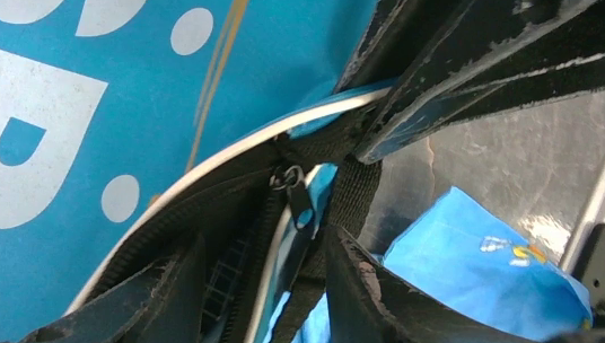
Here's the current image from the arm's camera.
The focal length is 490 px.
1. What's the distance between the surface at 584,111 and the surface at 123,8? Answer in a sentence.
The 3D distance between the surface at 584,111 and the surface at 123,8 comes to 37.0cm.
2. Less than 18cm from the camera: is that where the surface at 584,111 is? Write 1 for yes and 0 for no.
0
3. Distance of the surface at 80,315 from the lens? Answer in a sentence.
In camera coordinates, the surface at 80,315 has a depth of 8.1cm.
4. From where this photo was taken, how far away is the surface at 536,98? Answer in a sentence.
The image puts the surface at 536,98 at a depth of 14.6cm.
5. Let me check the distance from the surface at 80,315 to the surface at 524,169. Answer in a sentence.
Taking depth into account, the surface at 80,315 and the surface at 524,169 are 37.0cm apart.
